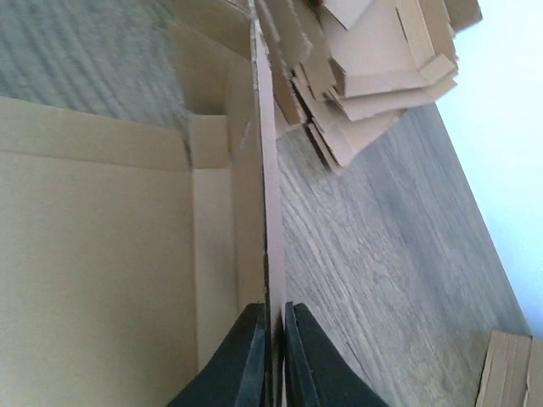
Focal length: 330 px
1. how far is the corrugated brown paper box at (x=140, y=239) in front of gripper along the direction its pointing
Answer in a sentence.
The forward offset of the corrugated brown paper box at (x=140, y=239) from the gripper's fingertips along the gripper's pointing direction is 103 millimeters.
2. Which direction and how far sideways to align the fingertips with the corrugated brown paper box at (x=140, y=239)? Answer in a sentence.
The left/right gap between the gripper fingers and the corrugated brown paper box at (x=140, y=239) measures 83 millimeters left.
